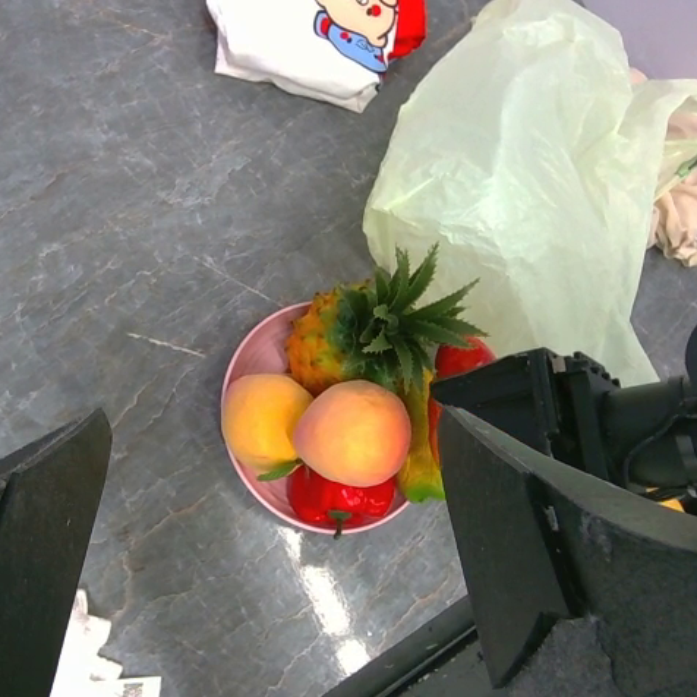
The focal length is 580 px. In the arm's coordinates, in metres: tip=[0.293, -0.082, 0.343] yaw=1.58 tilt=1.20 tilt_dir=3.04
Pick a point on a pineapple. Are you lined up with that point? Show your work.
Pineapple: at (346, 347)
Going straight down, the gripper lands at: (163, 494)
Offset right in the image ~ 0.116 m
Offset up in the image ~ 0.099 m
Image right, in the arm's axes = (cos(yaw), sin(yaw)) = (cos(1.58), sin(1.58)) = (-0.009, 1.000)
Image up, in the arm's axes = (-sin(yaw), cos(yaw)) = (-1.000, -0.009)
Move = offset right * image right + offset up * image up = 0.116 * (-0.009, 1.000) + 0.099 * (-1.000, -0.009) = (-0.100, 0.115) m
Target = tip + move = (0.293, -0.082) + (-0.100, 0.115) = (0.193, 0.033) m
Length of the move = sqrt((-0.100)**2 + 0.115**2) = 0.152 m
Lined up (within 0.02 m)? 0.152 >= 0.02, so no
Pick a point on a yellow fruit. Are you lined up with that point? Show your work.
Yellow fruit: at (264, 406)
Going straight down, the gripper lands at: (163, 494)
Offset right in the image ~ 0.063 m
Offset up in the image ~ 0.059 m
Image right, in the arm's axes = (cos(yaw), sin(yaw)) = (cos(1.58), sin(1.58)) = (-0.009, 1.000)
Image up, in the arm's axes = (-sin(yaw), cos(yaw)) = (-1.000, -0.009)
Move = offset right * image right + offset up * image up = 0.063 * (-0.009, 1.000) + 0.059 * (-1.000, -0.009) = (-0.060, 0.062) m
Target = tip + move = (0.293, -0.082) + (-0.060, 0.062) = (0.233, -0.020) m
Length of the move = sqrt((-0.060)**2 + 0.062**2) = 0.086 m
Lined up (within 0.02 m)? 0.086 >= 0.02, so no
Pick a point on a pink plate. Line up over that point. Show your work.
Pink plate: at (261, 355)
Going straight down, the gripper lands at: (163, 494)
Offset right in the image ~ 0.077 m
Offset up in the image ~ 0.119 m
Image right, in the arm's axes = (cos(yaw), sin(yaw)) = (cos(1.58), sin(1.58)) = (-0.009, 1.000)
Image up, in the arm's axes = (-sin(yaw), cos(yaw)) = (-1.000, -0.009)
Move = offset right * image right + offset up * image up = 0.077 * (-0.009, 1.000) + 0.119 * (-1.000, -0.009) = (-0.120, 0.076) m
Target = tip + move = (0.293, -0.082) + (-0.120, 0.076) = (0.173, -0.006) m
Length of the move = sqrt((-0.120)**2 + 0.076**2) = 0.142 m
Lined up already (within 0.02 m)? 0.142 >= 0.02, so no
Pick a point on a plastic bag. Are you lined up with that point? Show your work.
Plastic bag: at (530, 161)
Going straight down, the gripper lands at: (163, 494)
Offset right in the image ~ 0.254 m
Offset up in the image ~ 0.246 m
Image right, in the arm's axes = (cos(yaw), sin(yaw)) = (cos(1.58), sin(1.58)) = (-0.009, 1.000)
Image up, in the arm's axes = (-sin(yaw), cos(yaw)) = (-1.000, -0.009)
Move = offset right * image right + offset up * image up = 0.254 * (-0.009, 1.000) + 0.246 * (-1.000, -0.009) = (-0.248, 0.252) m
Target = tip + move = (0.293, -0.082) + (-0.248, 0.252) = (0.045, 0.170) m
Length of the move = sqrt((-0.248)**2 + 0.252**2) = 0.354 m
Lined up (within 0.02 m)? 0.354 >= 0.02, so no
